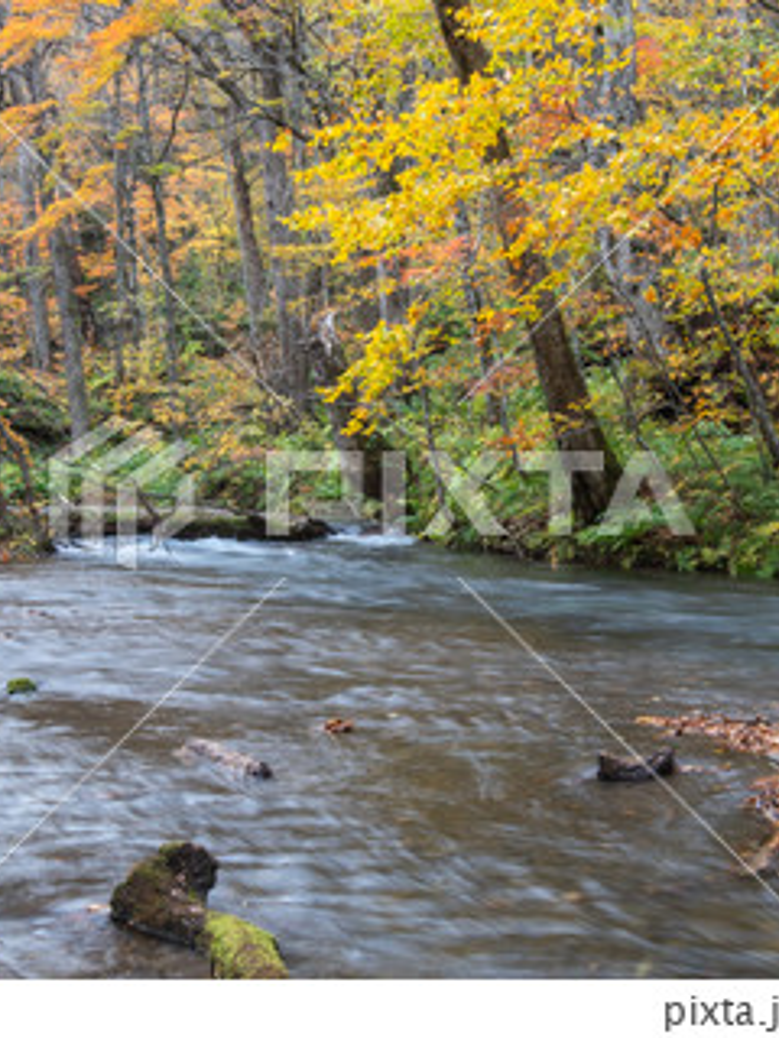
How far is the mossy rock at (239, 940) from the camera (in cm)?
307.0
